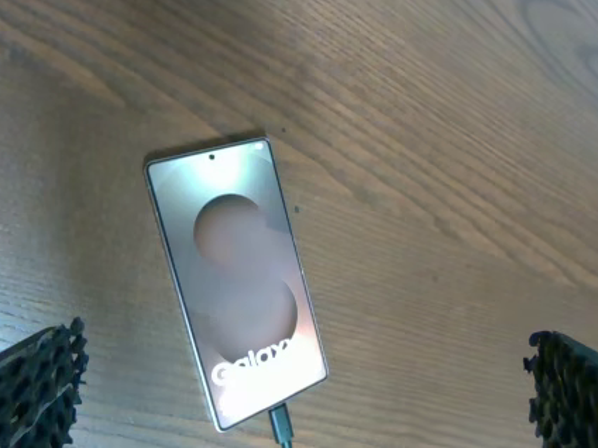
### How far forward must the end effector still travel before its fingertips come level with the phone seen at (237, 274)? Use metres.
0.153 m forward.

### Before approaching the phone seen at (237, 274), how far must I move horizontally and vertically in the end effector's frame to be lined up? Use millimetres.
It's 47 mm to the left and 90 mm down in the gripper's frame.

